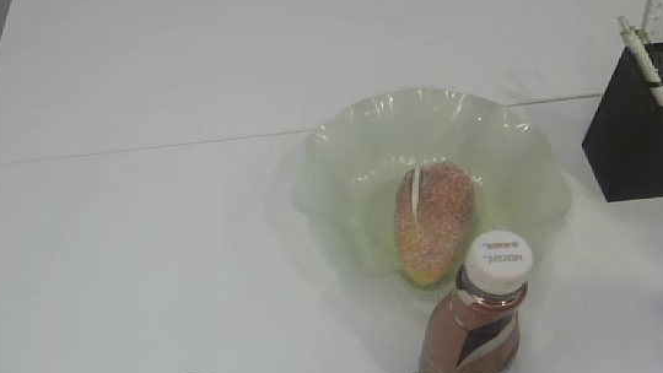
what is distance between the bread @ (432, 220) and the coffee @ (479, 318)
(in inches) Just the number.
5
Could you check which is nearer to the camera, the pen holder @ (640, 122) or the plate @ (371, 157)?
pen holder
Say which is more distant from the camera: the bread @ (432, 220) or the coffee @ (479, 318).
bread
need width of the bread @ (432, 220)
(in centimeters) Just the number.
6
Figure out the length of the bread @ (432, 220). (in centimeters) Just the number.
10
